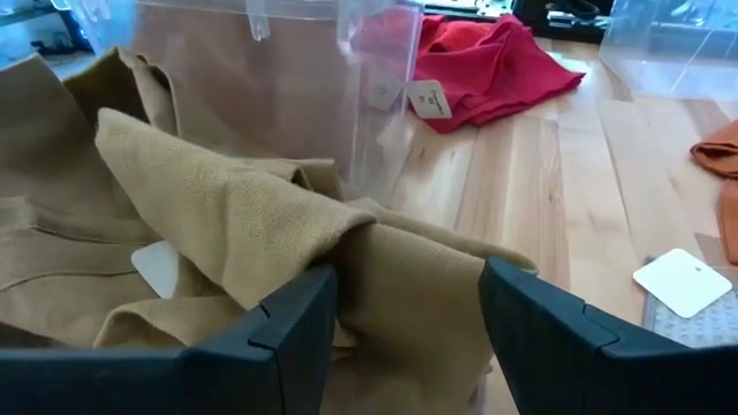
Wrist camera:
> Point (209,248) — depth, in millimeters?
roughly 132 millimeters
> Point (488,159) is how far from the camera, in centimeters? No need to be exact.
roughly 33 centimeters
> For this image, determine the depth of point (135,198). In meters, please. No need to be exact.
roughly 0.14 meters
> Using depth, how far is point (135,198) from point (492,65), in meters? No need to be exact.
roughly 0.39 meters
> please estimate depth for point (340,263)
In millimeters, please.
roughly 124 millimeters
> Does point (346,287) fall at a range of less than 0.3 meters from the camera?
yes
